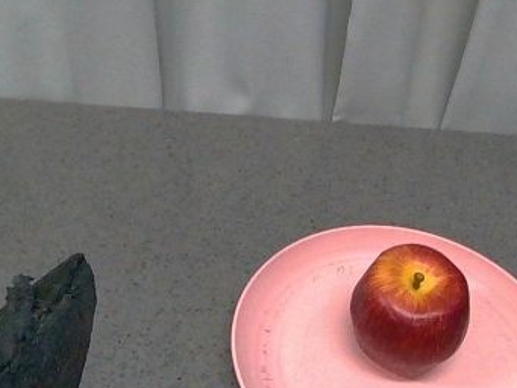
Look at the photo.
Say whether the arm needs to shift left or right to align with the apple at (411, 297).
Right, judging by the image.
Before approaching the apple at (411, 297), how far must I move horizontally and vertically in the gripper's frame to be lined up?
Move the gripper 0.07 meters to the right and 0.20 meters down.
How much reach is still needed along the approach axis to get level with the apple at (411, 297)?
The apple at (411, 297) is 0.21 meters ahead.
